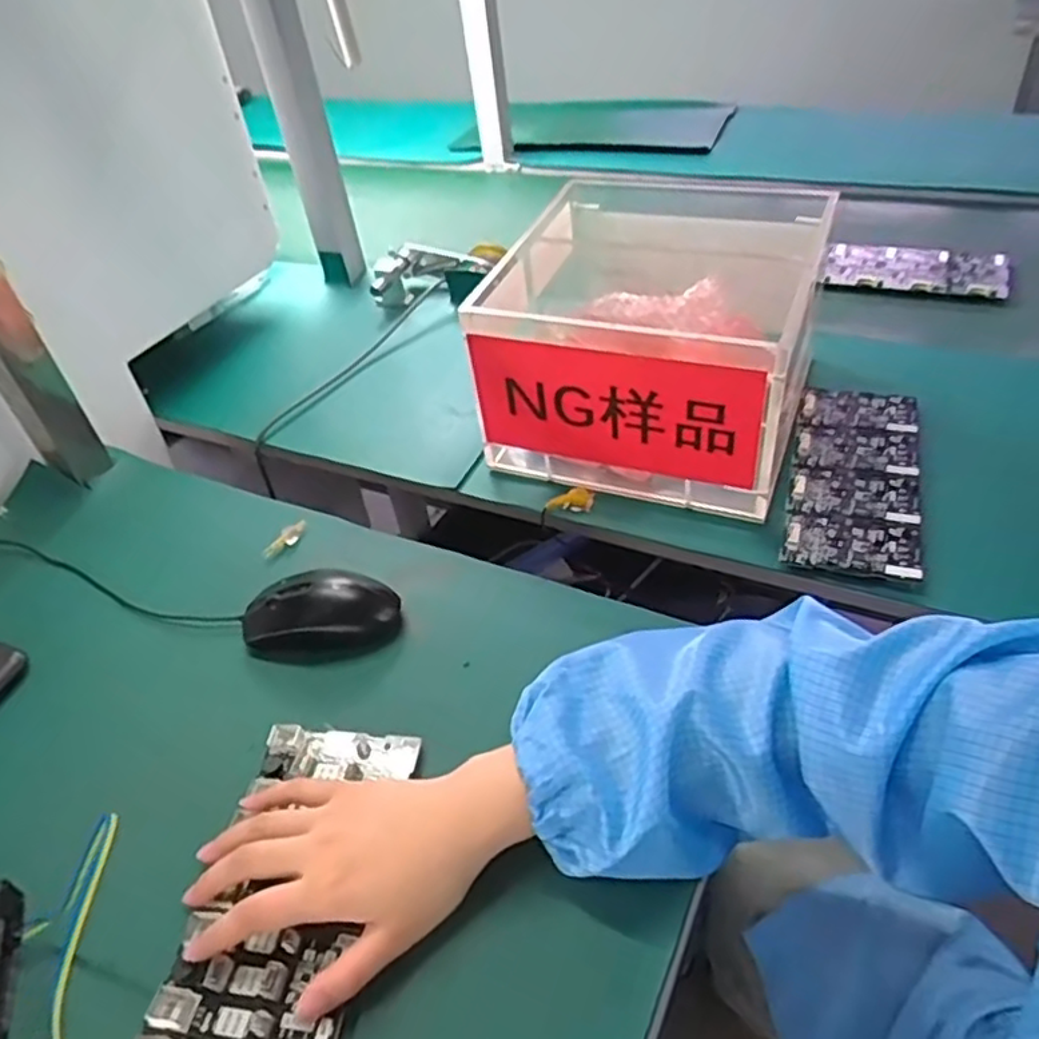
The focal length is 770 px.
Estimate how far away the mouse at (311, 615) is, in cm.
57.4
